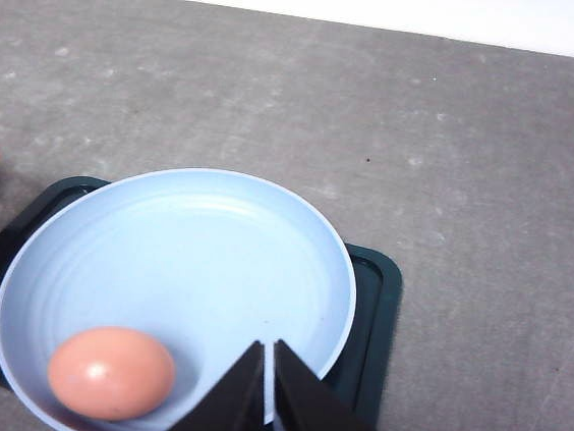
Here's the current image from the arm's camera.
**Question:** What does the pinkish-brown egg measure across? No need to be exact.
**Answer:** 6 cm.

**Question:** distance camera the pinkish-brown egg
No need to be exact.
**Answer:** 21 cm.

